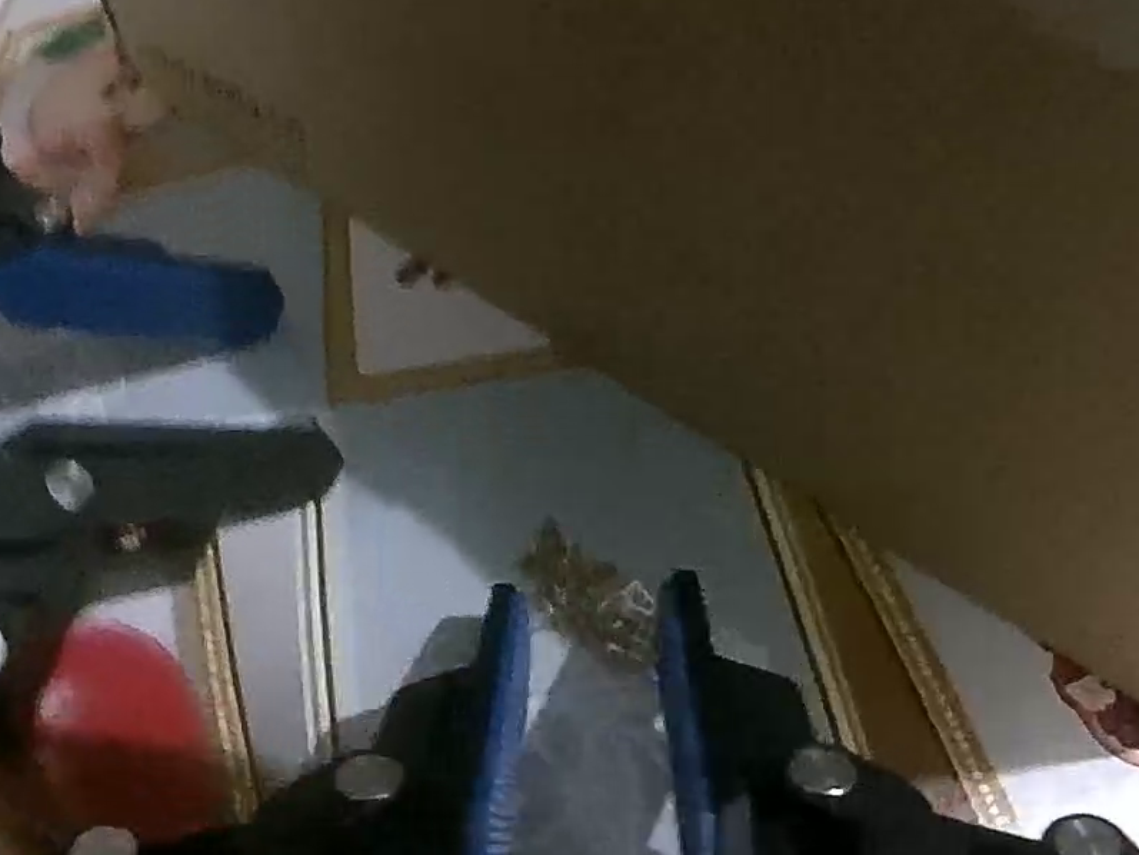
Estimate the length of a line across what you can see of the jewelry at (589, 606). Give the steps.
True size ≈ 1.4 cm
Opposite edges: (567, 639), (616, 568)
Apparent size = √((616 - 567)² + (639 - 568)²) = 86 px
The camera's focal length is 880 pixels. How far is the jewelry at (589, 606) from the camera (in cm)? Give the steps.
Distance from the camera = focal length · true size / apparent size = 880 · 1.4 / 86 = 14.3 cm
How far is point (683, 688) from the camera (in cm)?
9.7
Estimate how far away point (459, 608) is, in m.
0.137
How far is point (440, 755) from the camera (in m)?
0.084
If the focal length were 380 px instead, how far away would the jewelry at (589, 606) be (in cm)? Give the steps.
Distance from the camera = focal length · true size / apparent size = 380 · 1.4 / 86 = 6.2 cm
